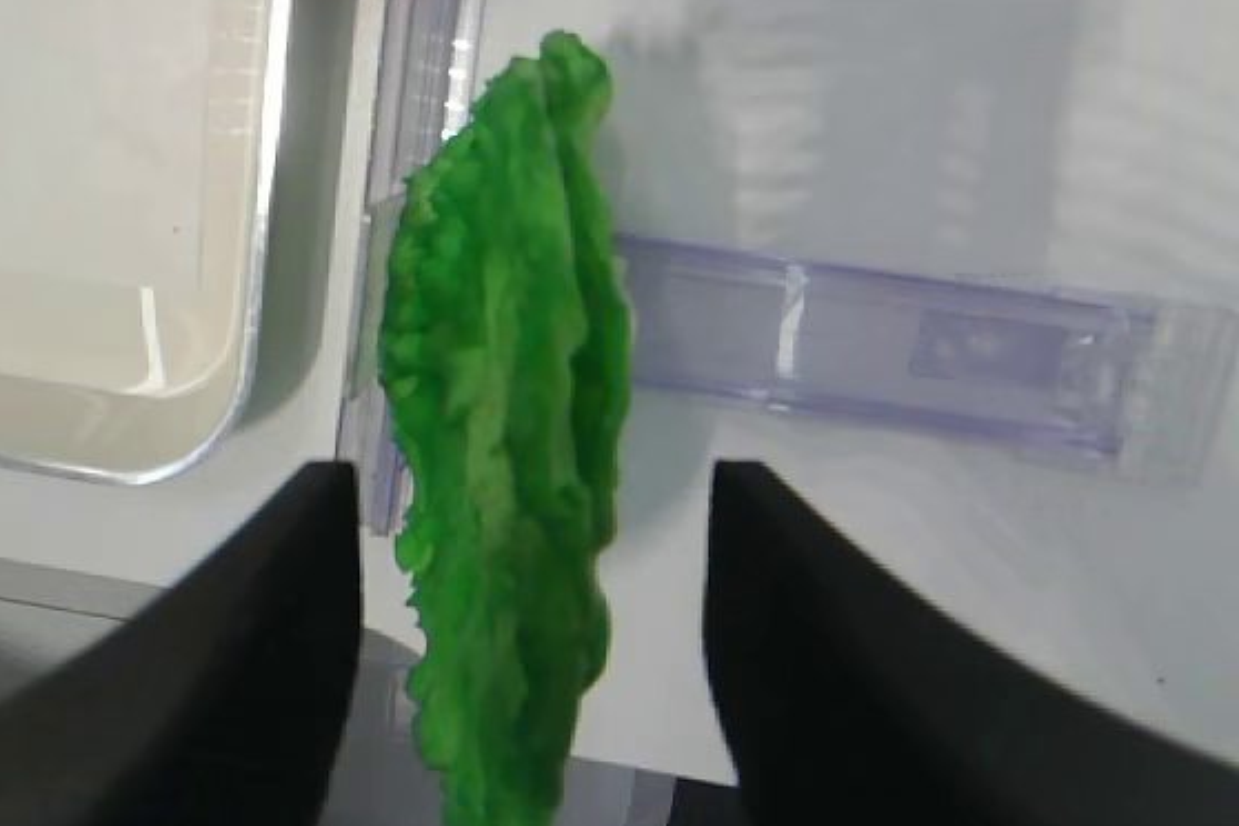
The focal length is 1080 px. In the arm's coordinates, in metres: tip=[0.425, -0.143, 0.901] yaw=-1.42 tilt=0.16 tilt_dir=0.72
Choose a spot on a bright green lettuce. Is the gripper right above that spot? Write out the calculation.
Bright green lettuce: at (494, 458)
Spot straight below the gripper: (552, 422)
Offset right in the image ≈ -0.009 m
Offset up in the image ≈ -0.007 m
Image right, in the arm's axes = (cos(yaw), sin(yaw)) = (cos(-1.42), sin(-1.42)) = (0.150, -0.989)
Image up, in the arm's axes = (-sin(yaw), cos(yaw)) = (0.989, 0.150)
Move = offset right * image right + offset up * image up = -0.009 * (0.150, -0.989) + (-0.007) * (0.989, 0.150) = (-0.008, 0.008) m
New position = tip + move = (0.425, -0.143) + (-0.008, 0.008) = (0.417, -0.135) m
Distance to move = sqrt((-0.008)^2 + 0.008^2) = 0.011 m
Lined up (within 0.02 m)? 0.011 < 0.02, so yes
